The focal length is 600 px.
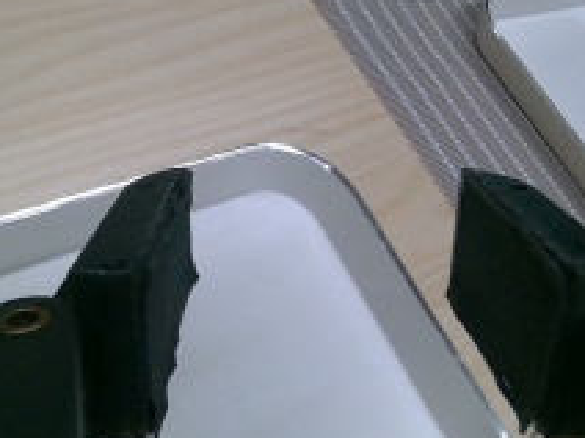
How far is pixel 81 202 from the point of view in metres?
0.17

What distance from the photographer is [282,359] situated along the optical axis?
0.19m

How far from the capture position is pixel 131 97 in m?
0.22

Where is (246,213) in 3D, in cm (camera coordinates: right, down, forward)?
(-1.6, -0.2, 20.9)

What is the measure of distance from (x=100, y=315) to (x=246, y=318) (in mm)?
120

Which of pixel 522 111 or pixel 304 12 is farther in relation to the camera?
pixel 522 111

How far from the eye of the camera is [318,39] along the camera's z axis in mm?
272

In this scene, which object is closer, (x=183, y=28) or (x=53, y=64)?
(x=53, y=64)

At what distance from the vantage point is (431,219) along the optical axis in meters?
0.25

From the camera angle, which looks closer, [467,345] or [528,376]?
[528,376]

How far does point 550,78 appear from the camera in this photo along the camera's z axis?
1.054 ft

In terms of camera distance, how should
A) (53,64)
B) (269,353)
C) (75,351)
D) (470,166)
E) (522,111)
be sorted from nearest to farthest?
(75,351), (269,353), (53,64), (470,166), (522,111)

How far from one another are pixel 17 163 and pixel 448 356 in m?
0.15

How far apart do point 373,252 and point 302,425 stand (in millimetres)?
59

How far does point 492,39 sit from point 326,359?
0.19m

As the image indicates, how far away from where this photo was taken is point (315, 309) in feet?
0.67

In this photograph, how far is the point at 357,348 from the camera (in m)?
0.20

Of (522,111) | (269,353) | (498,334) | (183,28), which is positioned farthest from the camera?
(522,111)

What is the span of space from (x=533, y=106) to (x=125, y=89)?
19.5cm

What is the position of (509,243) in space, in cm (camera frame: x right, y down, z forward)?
(3.1, 0.3, 8.7)

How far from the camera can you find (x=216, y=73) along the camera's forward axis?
24.0 cm

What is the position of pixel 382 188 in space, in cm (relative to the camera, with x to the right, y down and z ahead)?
(3.6, -1.3, 24.4)

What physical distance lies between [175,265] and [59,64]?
154 mm
